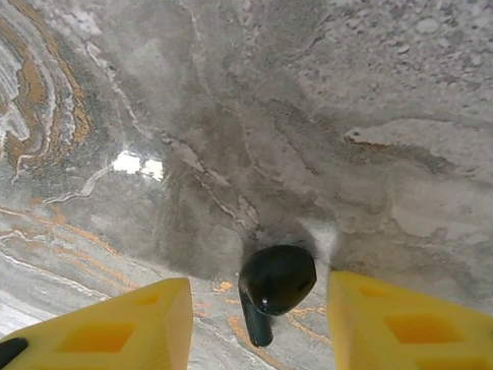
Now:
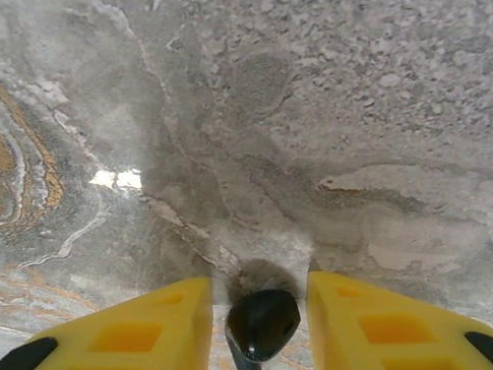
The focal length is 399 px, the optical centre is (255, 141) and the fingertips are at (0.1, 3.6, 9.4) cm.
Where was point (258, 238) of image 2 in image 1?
[278, 190]
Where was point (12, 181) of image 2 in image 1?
[43, 113]
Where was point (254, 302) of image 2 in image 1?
[269, 258]
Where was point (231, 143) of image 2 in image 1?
[257, 86]
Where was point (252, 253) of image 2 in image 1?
[271, 206]
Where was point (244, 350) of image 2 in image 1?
[257, 302]
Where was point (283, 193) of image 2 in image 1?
[307, 143]
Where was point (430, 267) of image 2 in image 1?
[456, 237]
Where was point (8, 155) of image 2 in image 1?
[41, 86]
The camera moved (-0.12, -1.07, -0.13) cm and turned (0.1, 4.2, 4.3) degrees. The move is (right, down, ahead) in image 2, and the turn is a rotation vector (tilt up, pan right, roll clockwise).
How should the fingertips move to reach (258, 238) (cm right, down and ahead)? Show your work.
In image 1: (278, 190)
Lens distortion: small
Without the rotation = (278, 190) rotated by (-0.1, -4.2, -4.3) degrees = (252, 190)
Disparity in y = 190 - 238 = -48 px
Pixels from centre = 190 - 141 = 49 px
Depth = (focal length × move down - pixels from centre × move ahead) / disparity = (399 × (-1.07) - 49 × (-0.13)) / (-48) = (-426.93 - (-6.37)) / (-48) = -420.56 / (-48) = 8.8 cm
Right of the camera = (x - centre x) × depth / focal length = (258 - 255) × 8.8 / 399 = 0.1 cm
Down from the camera = (y - centre y) × depth / focal length = (238 - 141) × 8.8 / 399 = 2.1 cm
From the fingertips = (right, down, depth) - fingertips = (0.1, 2.1, 8.8) - (0.1, 3.6, 9.4) = (0.0, -1.5, -0.6) cm
If I closed now, would that point be between the fingertips? maybe
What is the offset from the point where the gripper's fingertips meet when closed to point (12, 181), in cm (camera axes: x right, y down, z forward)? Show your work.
In image 1: (43, 113)
Lens distortion: small
Without the rotation = (43, 113) rotated by (-0.1, -4.2, -4.3) degrees = (2, 130)
Disparity in y = 130 - 181 = -51 px
Pixels from centre = 130 - 141 = -11 px
Depth = (focal length × move down - pixels from centre × move ahead) / disparity = (399 × (-1.07) - (-11) × (-0.13)) / (-51) = (-426.93 - 1.43) / (-51) = -428.36 / (-51) = 8.4 cm
Right of the camera = (x - centre x) × depth / focal length = (12 - 255) × 8.4 / 399 = -5.1 cm
Down from the camera = (y - centre y) × depth / focal length = (181 - 141) × 8.4 / 399 = 0.8 cm
From the fingertips = (right, down, depth) - fingertips = (-5.1, 0.8, 8.4) - (0.1, 3.6, 9.4) = (-5.2, -2.8, -1.0) cm
If I closed now, would that point be between the fingertips? no
